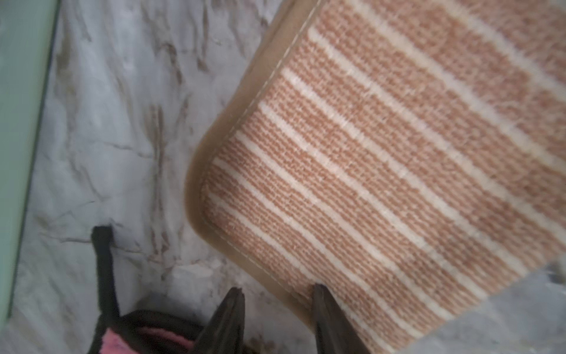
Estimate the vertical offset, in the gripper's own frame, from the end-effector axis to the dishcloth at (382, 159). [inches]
2.4 inches up
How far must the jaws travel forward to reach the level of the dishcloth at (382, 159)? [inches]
0.3 inches
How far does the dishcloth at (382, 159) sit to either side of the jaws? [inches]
1.5 inches right
